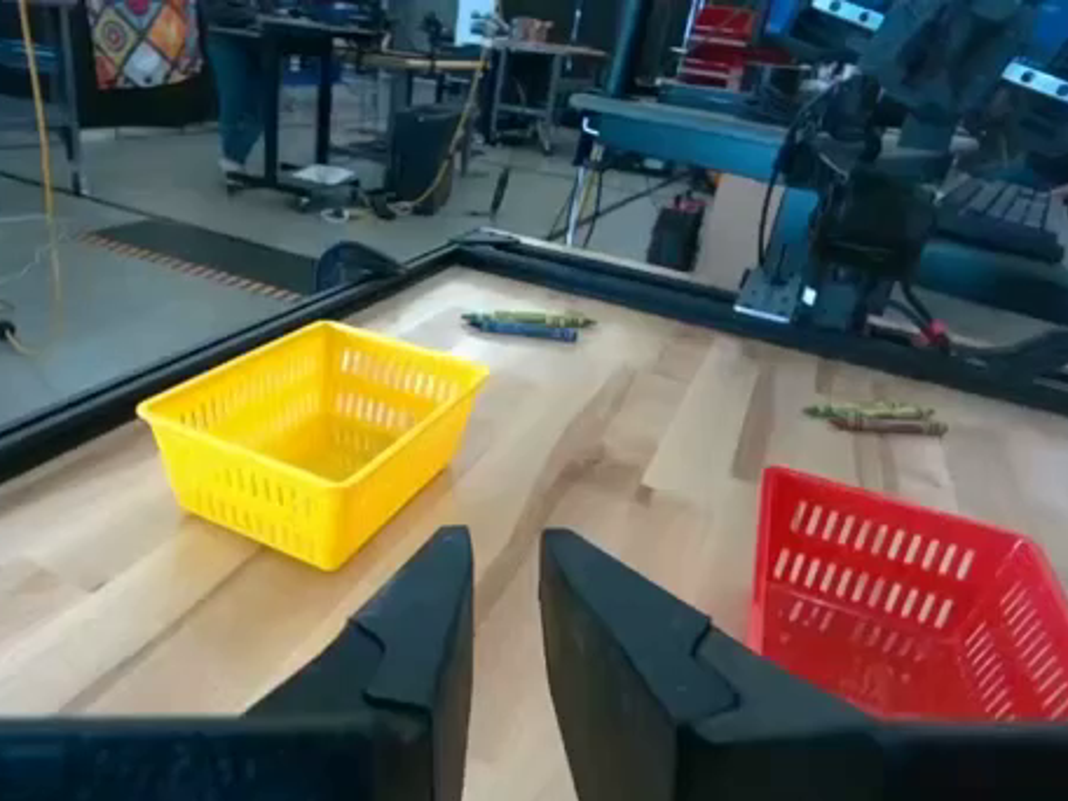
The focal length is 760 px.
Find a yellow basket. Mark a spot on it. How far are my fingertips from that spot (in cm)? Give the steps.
Where the fingertips would meet: at (510, 561), depth ≈ 11.0 cm
Yellow basket: at (310, 432), depth ≈ 44.2 cm
Forward = object depth − fingertip depth = 44.2 − 11.0 = 33.2 cm
Right of the fingertips ≈ -8.5 cm
Down from the fingertips ≈ -1.7 cm
Total distance = √(forward² + right² + down²) = √(33.2² + (-8.5)² + (-1.7)²) = 34.3 cm
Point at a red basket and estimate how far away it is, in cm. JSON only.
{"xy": [914, 617], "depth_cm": 34.1}
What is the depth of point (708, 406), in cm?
54.5
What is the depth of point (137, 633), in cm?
29.6
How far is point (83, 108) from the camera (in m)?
5.099
